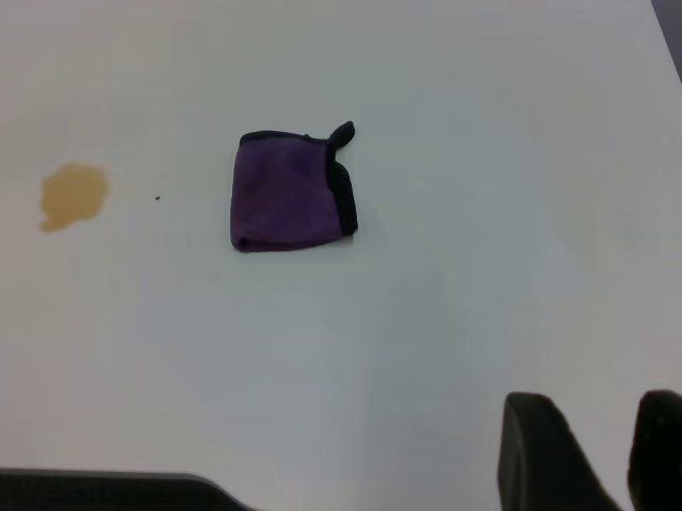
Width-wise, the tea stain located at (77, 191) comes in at 57mm.
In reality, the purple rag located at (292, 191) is 108mm wide.
